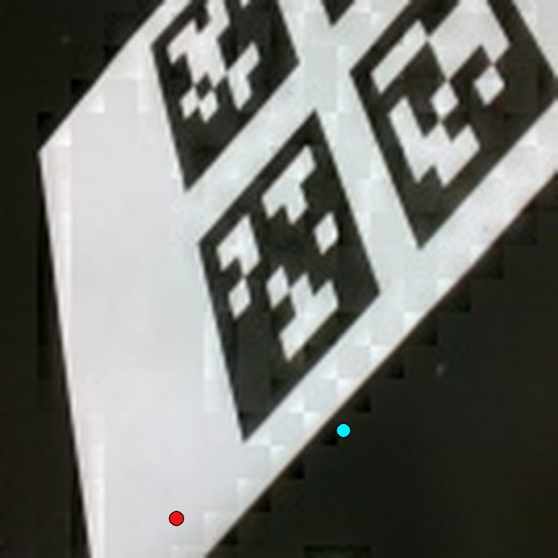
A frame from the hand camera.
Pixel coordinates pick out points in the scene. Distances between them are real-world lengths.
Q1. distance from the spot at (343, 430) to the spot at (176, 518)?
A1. It comes to 2.1in.

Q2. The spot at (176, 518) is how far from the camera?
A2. 7.8in.

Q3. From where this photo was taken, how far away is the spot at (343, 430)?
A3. Roughly 7.2in from the viewpoint.

